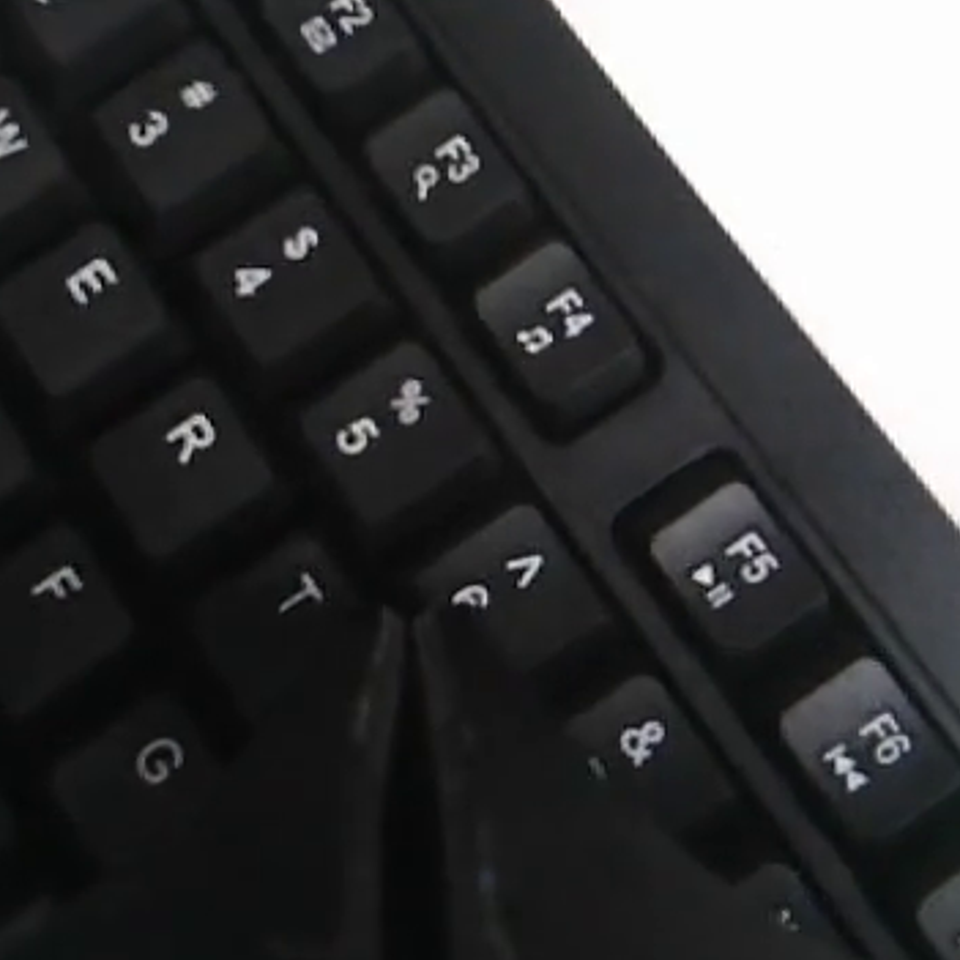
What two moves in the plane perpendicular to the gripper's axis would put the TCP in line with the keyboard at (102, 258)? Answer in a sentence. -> Move 30 millimetres to the left and 39 millimetres up.
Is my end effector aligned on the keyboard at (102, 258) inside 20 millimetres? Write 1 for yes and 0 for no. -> 0
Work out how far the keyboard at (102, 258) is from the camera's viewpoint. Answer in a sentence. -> It's roughly 135 millimetres from the lens.
